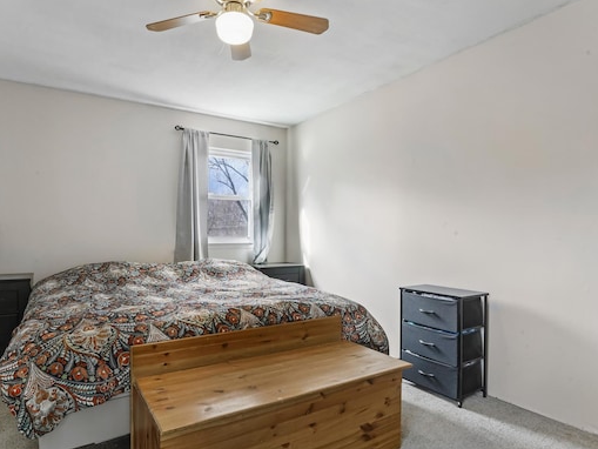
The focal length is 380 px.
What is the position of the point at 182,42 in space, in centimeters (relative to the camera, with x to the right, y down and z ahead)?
(-81, -127, 266)

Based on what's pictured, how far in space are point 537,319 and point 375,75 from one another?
2.18 m

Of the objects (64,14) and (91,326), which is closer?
(91,326)

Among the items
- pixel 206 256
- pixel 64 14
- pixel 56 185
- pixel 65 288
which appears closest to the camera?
pixel 64 14

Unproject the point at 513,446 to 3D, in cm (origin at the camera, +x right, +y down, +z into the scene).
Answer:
(110, 114, 201)

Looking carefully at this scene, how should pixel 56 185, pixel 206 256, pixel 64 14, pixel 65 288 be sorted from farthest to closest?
pixel 206 256
pixel 56 185
pixel 65 288
pixel 64 14

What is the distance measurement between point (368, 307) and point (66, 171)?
3.08 m

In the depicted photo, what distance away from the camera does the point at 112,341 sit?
168 cm

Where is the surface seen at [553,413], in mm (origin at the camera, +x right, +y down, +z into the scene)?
(1504, 1117, 2330)

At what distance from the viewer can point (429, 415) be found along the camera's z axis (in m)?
2.32

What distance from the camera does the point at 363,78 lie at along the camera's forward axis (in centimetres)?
332

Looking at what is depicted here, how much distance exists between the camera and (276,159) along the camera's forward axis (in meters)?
4.78

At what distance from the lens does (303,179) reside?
15.0 ft

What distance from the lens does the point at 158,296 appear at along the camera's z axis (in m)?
2.59

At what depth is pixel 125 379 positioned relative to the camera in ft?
5.46

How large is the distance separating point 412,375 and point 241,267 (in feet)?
5.86

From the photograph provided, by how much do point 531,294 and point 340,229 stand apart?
189 centimetres

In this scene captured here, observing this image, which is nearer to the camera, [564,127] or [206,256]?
[564,127]

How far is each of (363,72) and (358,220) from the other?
134 cm

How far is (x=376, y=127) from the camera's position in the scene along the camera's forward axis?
11.7ft

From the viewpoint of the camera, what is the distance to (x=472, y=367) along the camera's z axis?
2584mm

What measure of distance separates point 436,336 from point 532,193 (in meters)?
1.09

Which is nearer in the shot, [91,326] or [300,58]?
[91,326]
